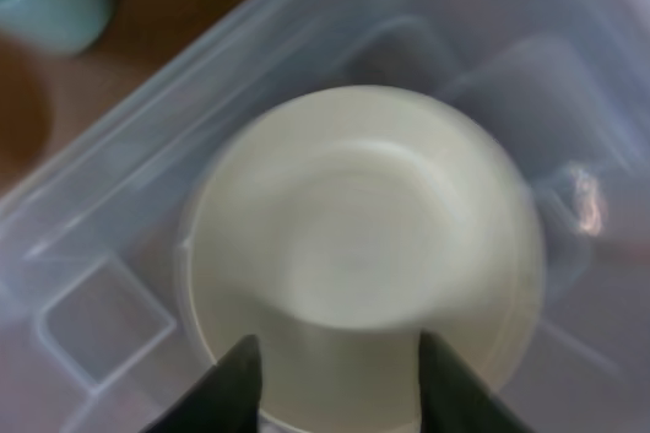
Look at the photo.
Looking down the gripper's axis, the fingertips are behind the white dish seen at column 364, row 242 by 16 cm.
To line up with the white dish seen at column 364, row 242, the gripper must shift right.
